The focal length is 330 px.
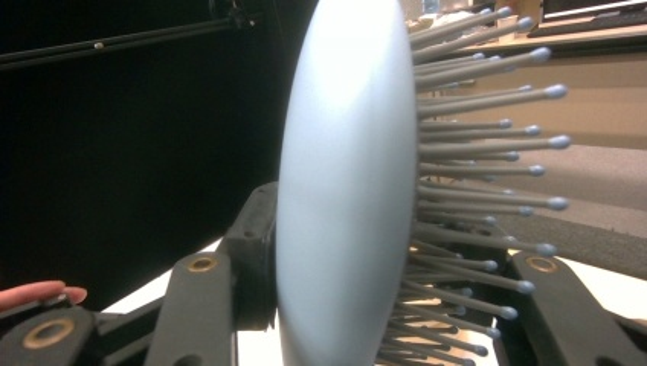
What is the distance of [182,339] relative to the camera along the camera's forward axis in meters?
0.052

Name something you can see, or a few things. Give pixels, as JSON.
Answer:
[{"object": "bristles", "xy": [490, 170]}]

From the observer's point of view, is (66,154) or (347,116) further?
(66,154)

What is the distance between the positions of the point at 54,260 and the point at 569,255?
181.3 centimetres

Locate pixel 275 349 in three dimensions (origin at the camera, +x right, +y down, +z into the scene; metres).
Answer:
(-0.052, 0.182, 0.360)

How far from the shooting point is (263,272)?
0.074 m

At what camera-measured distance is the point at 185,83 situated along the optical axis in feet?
4.034

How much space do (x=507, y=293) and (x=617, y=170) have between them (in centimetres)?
206.8

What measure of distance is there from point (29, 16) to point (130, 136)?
399 mm

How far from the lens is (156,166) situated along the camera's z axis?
119.7 cm

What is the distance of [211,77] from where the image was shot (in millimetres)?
1295

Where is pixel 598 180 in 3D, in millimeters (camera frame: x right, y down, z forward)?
(1333, -10, 1589)

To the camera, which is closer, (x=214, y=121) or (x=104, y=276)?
(x=104, y=276)

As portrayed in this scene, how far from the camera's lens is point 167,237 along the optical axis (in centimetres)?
126.1

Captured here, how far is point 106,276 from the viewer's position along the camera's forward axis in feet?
3.694

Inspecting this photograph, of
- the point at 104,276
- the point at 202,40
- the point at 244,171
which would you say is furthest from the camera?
the point at 244,171

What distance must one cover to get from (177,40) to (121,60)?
0.211 metres

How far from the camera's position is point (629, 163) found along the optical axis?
1.596 meters
